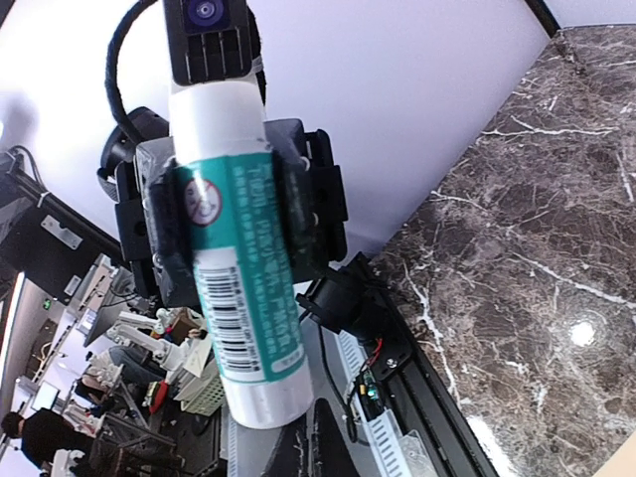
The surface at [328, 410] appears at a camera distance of 8.2 centimeters.
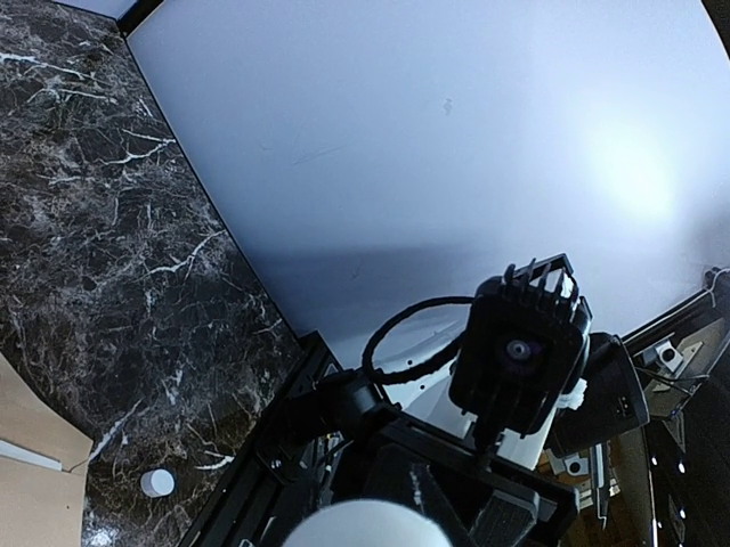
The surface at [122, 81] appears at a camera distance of 49.3 centimeters.
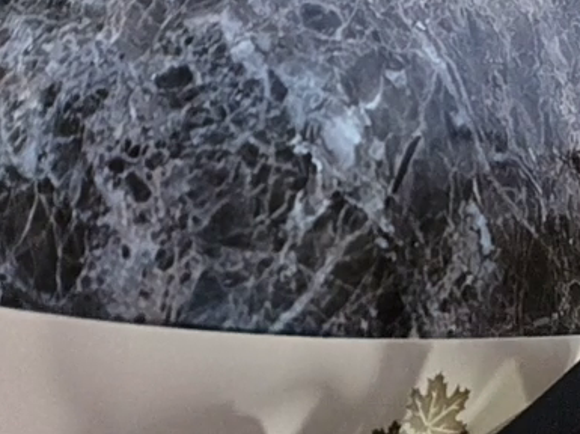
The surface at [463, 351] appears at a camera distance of 12.6 centimeters.
